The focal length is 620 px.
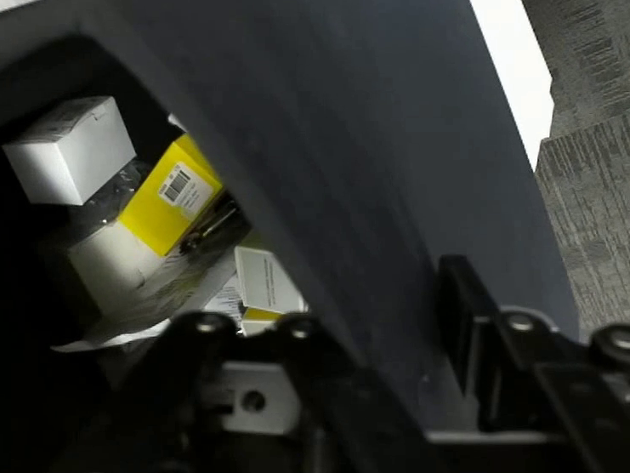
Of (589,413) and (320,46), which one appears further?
(320,46)

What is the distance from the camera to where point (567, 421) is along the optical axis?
9.2 centimetres

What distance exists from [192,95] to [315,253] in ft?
0.125

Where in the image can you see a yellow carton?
(168, 196)

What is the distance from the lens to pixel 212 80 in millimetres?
113

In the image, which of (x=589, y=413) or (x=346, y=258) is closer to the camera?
(x=589, y=413)

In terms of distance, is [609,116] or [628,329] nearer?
[628,329]

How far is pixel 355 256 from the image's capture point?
0.137 metres

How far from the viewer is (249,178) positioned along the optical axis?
11.1cm

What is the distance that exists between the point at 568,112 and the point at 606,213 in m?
0.250

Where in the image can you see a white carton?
(80, 153)

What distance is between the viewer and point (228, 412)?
0.336 ft

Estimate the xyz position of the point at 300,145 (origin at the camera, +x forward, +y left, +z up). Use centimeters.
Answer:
(13.3, 0.3, 2.0)

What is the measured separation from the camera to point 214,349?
115 millimetres

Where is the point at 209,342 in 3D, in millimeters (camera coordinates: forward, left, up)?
(118, 20, -20)

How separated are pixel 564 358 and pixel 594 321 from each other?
154.2 centimetres

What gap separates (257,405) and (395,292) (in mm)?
52

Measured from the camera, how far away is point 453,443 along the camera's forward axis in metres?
0.091

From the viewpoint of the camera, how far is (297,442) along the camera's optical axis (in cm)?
11.8
